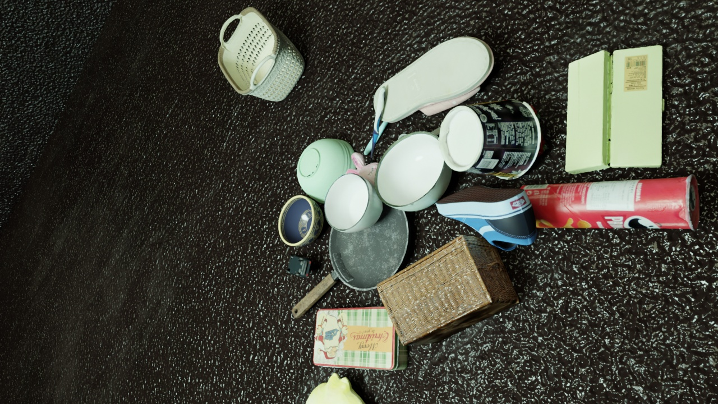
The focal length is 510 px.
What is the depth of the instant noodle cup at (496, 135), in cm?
83.8
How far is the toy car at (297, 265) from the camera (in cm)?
113.8
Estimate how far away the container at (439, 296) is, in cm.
84.9
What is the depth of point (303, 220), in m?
1.117
